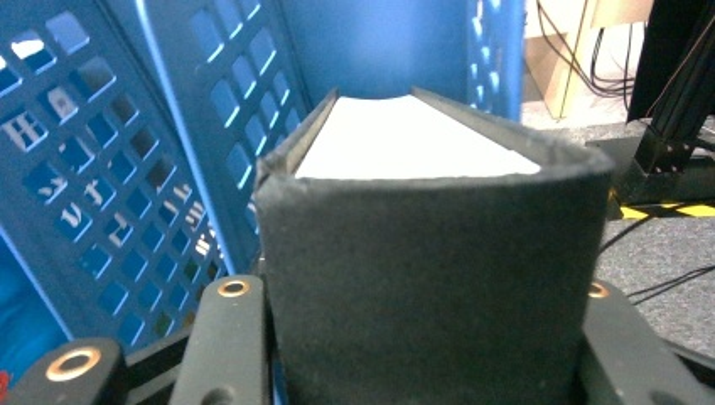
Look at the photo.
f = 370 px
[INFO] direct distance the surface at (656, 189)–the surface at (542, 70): 25 inches
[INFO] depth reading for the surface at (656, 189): 42 inches
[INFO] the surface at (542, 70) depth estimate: 56 inches
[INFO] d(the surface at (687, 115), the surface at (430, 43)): 46 inches
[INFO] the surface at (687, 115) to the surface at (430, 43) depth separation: 31 inches
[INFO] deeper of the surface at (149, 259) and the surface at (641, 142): the surface at (641, 142)
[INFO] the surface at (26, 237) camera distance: 5 inches
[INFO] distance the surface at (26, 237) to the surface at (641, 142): 55 inches
